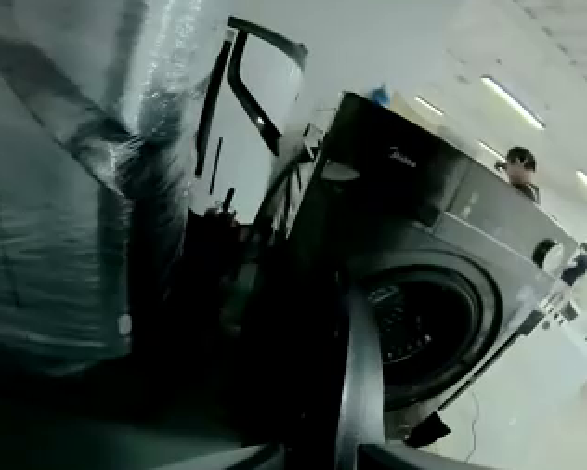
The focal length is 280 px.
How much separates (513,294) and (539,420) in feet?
8.186

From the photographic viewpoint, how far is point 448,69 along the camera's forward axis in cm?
379.4

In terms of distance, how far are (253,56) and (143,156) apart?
82.5cm

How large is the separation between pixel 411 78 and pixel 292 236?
168.2cm

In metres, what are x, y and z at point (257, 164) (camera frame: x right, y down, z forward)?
(-0.156, -0.307, 1.245)

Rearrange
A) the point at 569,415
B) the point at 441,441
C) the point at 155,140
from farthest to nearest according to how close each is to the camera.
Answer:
the point at 569,415 → the point at 441,441 → the point at 155,140

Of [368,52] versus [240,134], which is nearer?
[240,134]

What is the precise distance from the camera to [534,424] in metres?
1.495

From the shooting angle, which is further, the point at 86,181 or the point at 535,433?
the point at 535,433

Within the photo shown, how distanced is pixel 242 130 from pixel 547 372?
3.548 metres

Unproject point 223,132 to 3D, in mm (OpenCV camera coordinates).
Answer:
(-280, -416, 1149)

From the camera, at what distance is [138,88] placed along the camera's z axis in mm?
415

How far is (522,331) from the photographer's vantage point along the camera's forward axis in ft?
3.435

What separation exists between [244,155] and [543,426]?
10.144 ft

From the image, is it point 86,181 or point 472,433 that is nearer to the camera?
point 86,181

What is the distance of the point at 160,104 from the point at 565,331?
3.774m

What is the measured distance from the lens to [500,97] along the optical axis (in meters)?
3.499

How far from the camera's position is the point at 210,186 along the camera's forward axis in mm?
1216

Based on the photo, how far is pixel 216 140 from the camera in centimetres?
115.0

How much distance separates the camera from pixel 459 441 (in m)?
1.145

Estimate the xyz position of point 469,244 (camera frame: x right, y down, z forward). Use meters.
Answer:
(0.296, 0.004, 0.428)

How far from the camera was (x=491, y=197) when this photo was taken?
0.399 metres

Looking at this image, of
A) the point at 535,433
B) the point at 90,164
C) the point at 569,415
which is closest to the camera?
the point at 90,164
